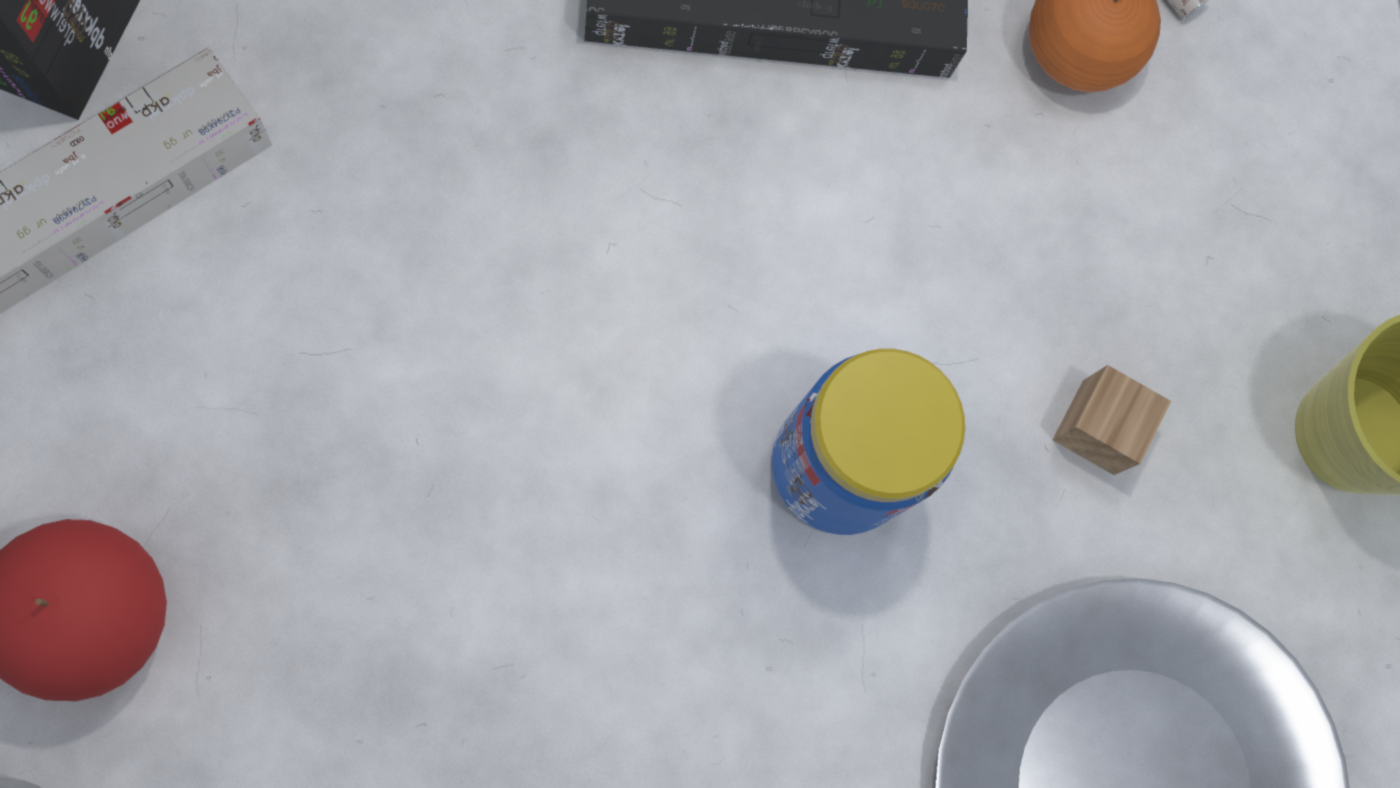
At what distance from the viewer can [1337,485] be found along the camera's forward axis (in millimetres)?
786

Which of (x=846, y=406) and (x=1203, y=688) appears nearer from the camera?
(x=846, y=406)

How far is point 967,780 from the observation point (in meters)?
0.732

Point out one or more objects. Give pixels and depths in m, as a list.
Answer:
- cube (1112, 420): 0.753 m

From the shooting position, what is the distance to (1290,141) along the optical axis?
2.733 feet

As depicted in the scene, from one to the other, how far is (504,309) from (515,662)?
0.172 metres

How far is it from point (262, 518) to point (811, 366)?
10.87 inches

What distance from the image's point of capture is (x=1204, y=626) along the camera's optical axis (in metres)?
0.759

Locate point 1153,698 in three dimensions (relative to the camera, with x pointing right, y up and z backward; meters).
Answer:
(0.221, -0.148, -0.759)

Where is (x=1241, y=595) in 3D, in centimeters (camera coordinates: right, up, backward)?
(27.0, -10.1, -77.8)

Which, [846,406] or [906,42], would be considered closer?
[846,406]

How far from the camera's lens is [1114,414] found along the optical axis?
0.754 m

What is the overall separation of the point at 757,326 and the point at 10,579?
361 mm

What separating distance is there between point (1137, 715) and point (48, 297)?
1.848ft

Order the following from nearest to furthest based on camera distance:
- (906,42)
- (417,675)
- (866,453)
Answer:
(866,453) < (417,675) < (906,42)

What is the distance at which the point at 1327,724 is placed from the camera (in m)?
0.752

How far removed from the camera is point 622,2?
0.773 meters

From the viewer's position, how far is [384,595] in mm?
736
